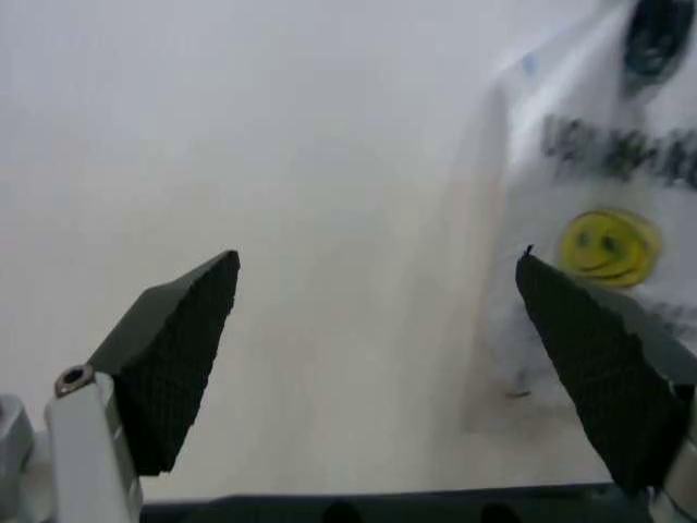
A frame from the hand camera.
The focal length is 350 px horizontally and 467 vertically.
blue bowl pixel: not in frame
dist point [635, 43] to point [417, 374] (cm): 36
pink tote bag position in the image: not in this picture
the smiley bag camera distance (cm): 40
